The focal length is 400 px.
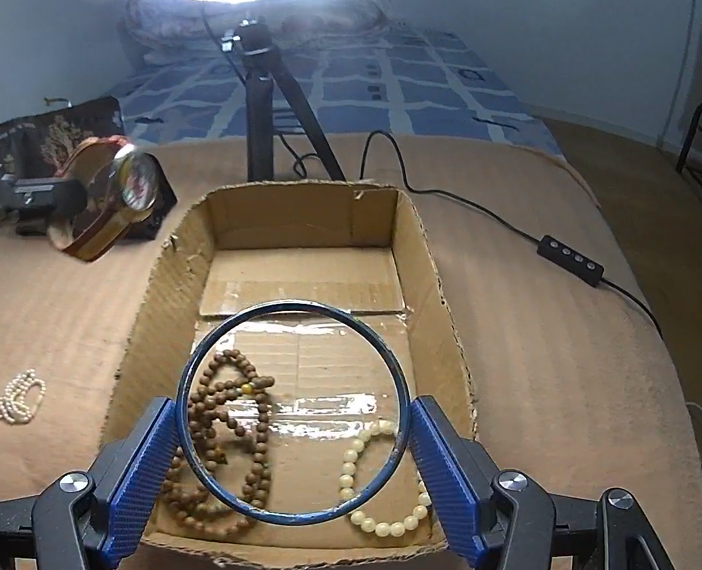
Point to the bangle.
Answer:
(294, 414)

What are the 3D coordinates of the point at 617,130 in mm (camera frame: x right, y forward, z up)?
(1273, 1467, 714)

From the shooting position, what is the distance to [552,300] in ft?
1.02

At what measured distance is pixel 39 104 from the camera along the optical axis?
0.60 meters

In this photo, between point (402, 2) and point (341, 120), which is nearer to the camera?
point (341, 120)

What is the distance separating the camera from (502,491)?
2.70 inches

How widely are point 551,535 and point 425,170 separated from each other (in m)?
0.43

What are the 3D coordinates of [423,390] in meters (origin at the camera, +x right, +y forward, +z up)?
(0.046, 0.239, -0.064)

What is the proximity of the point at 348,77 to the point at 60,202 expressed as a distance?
0.73 metres

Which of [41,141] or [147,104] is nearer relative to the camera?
[41,141]

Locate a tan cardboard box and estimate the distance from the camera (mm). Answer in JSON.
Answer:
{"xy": [430, 281], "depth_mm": 245}

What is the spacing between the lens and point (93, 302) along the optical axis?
11.73 inches

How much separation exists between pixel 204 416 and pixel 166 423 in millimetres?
131

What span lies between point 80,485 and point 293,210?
11.11 inches

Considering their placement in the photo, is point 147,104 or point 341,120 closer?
point 341,120

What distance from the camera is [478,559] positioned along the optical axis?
2.31 inches

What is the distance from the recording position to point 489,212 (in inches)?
15.23

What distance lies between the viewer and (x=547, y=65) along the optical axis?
131.7 cm

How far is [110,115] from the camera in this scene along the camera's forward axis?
0.28 meters
